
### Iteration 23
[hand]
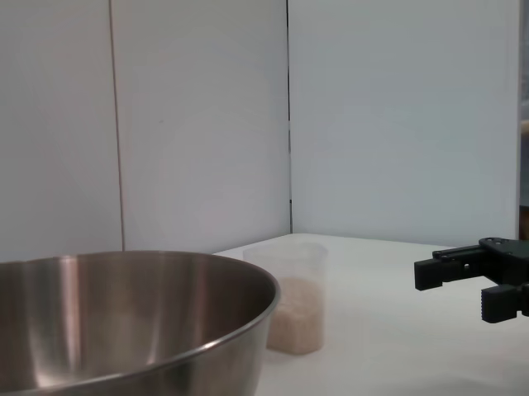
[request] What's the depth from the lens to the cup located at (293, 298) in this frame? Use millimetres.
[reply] 382 mm or so.

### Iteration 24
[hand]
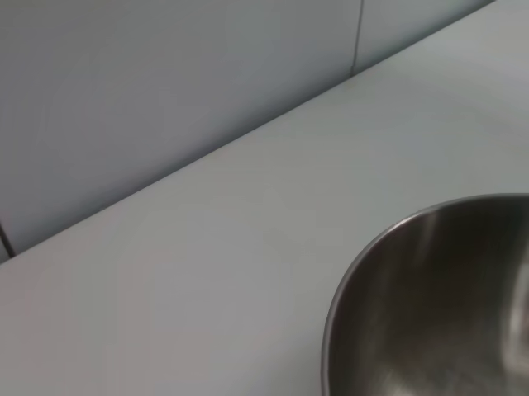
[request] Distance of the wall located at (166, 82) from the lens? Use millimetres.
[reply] I'd estimate 389 mm.

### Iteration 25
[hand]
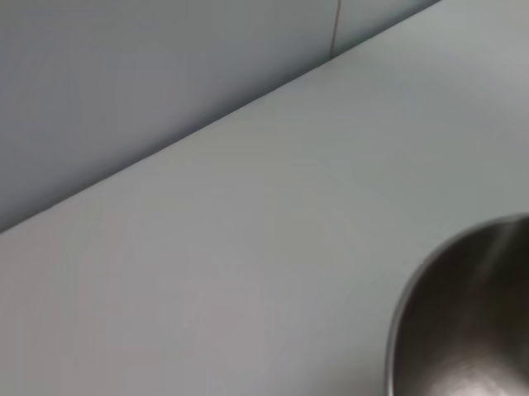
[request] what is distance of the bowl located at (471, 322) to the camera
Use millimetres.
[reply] Depth: 258 mm.

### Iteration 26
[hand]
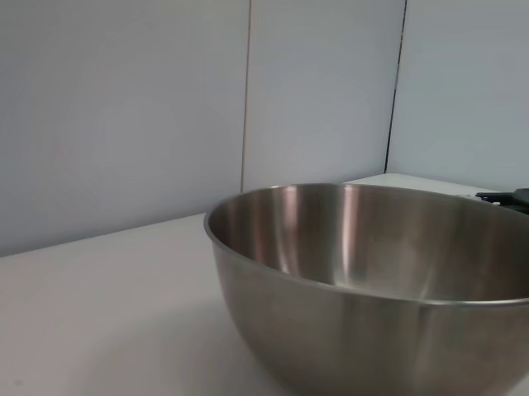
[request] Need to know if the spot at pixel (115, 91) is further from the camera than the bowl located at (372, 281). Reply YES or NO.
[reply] YES
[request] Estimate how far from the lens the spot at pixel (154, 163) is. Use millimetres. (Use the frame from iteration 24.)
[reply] I'd estimate 423 mm.
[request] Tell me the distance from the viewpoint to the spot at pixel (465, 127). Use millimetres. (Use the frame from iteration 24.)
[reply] Around 462 mm.
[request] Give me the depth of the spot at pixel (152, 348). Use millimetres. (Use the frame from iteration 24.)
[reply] Depth: 300 mm.
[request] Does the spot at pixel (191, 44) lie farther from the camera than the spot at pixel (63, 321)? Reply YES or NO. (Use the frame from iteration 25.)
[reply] YES
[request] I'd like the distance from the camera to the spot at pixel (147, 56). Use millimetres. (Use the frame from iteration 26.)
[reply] Roughly 542 mm.
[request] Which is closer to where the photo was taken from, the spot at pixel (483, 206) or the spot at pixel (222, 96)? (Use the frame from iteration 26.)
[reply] The spot at pixel (483, 206).
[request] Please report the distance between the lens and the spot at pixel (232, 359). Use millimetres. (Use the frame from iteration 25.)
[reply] 283 mm or so.
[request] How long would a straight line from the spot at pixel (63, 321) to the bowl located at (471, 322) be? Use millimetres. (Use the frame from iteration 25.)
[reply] It comes to 223 mm.
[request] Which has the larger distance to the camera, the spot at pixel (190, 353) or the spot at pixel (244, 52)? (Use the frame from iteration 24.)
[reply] The spot at pixel (244, 52).
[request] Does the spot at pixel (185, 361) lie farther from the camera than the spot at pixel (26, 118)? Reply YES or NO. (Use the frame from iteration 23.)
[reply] NO
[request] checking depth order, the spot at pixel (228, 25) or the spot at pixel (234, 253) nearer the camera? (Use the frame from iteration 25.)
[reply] The spot at pixel (234, 253), it seems.
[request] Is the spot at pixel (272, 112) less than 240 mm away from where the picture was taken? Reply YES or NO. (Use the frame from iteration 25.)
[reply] NO
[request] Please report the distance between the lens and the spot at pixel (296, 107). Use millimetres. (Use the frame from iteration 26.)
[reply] Somewhere near 740 mm.
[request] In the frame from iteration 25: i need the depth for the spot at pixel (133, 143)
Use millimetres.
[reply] About 403 mm from the camera.
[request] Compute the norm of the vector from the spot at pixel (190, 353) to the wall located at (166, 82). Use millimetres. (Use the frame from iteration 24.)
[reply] That's roughly 205 mm.
